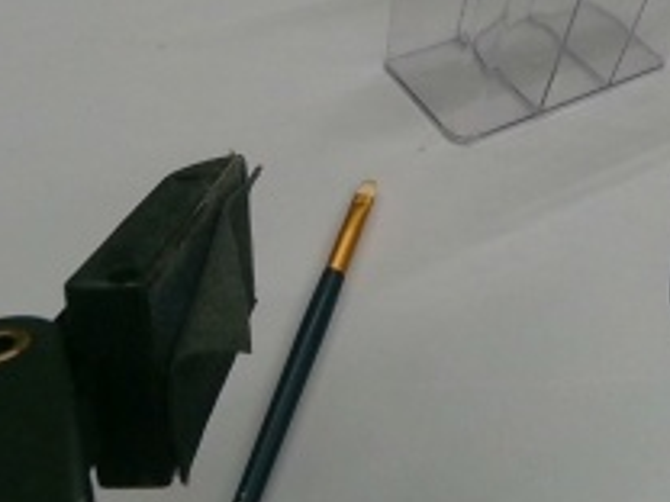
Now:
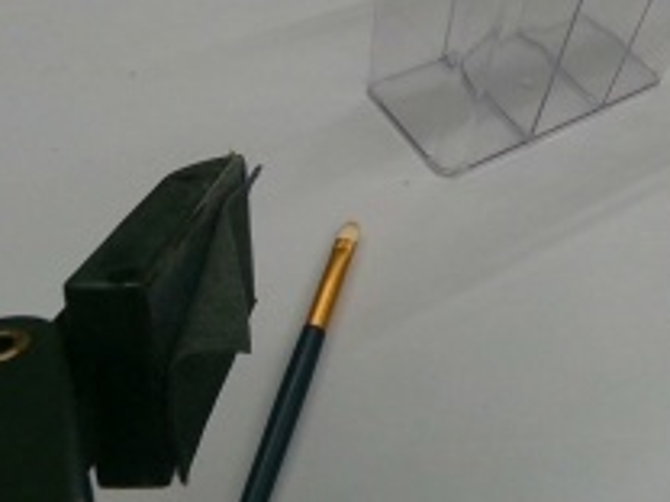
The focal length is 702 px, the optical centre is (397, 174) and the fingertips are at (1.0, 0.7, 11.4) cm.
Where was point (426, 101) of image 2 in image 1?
[441, 76]
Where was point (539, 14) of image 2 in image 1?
out of view
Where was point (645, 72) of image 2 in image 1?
[649, 55]
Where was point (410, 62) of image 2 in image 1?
[425, 41]
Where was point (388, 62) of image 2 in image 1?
[404, 41]
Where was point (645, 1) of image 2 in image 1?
out of view
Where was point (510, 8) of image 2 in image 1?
out of view
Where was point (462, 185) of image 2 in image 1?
[474, 151]
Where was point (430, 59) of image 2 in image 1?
[444, 39]
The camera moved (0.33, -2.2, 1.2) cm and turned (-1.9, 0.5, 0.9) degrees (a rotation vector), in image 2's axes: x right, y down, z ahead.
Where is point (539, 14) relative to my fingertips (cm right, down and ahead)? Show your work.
In image 1: out of view, so can't triangulate
Depth by eye ≈ 22.1 cm
Right of the camera = (x − centre x) × depth / focal length = (539 − 397) × 22.1 / 702 = 4.5 cm
Down from the camera = (y − centre y) × depth / focal length = (14 − 174) × 22.1 / 702 = -5.0 cm
Offset = (right, down, depth) − fingertips = (4.5, -5.0, 22.1) − (1.0, 0.7, 11.4) = (3.5, -5.7, 10.7) cm
Between the fingers? no
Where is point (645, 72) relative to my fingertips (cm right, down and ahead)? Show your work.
In image 1: (649, 55)
Lens distortion: small
Corrected for the turn = (649, 55) rotated by (1.9, -0.5, -0.9) degrees = (642, 27)
Parallax in y = 27 − 72 = -45 px
Pixels from centre = 27 − 174 = -147 px
Depth = (focal length × move down − pixels from centre × move ahead) / parallax = (702 × (-2.2) − (-147) × 1.2) / (-45) = (-1544.4 − (-176.4)) / (-45) = -1368 / (-45) = 30.4 cm
Right of the camera = (x − centre x) × depth / focal length = (645 − 397) × 30.4 / 702 = 10.7 cm
Down from the camera = (y − centre y) × depth / focal length = (72 − 174) × 30.4 / 702 = -4.4 cm
Offset = (right, down, depth) − fingertips = (10.7, -4.4, 30.4) − (1.0, 0.7, 11.4) = (9.7, -5.1, 19.0) cm
Between the fingers? no
